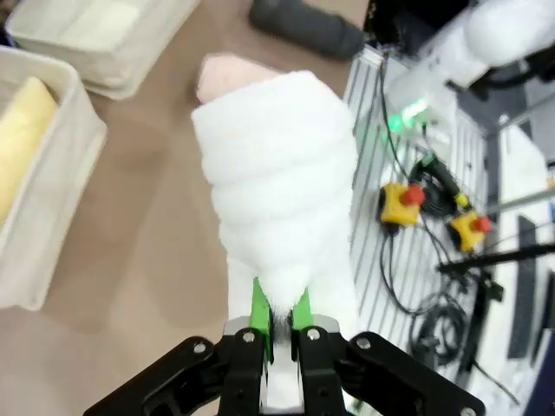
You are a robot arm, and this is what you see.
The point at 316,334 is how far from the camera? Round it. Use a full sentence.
The camera depth at the point at 316,334 is 4 in.
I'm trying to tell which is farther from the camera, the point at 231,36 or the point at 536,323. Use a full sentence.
Depth comparison of the point at 231,36 and the point at 536,323: the farther is the point at 536,323.
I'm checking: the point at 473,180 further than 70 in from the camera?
nope
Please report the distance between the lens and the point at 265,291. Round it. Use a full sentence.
The distance from the camera to the point at 265,291 is 5 in.
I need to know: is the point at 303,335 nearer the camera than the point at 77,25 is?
yep
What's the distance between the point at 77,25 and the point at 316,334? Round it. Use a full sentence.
The point at 77,25 and the point at 316,334 are 24 in apart.
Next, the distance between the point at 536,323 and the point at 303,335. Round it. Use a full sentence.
The distance of the point at 536,323 from the point at 303,335 is about 41 in.
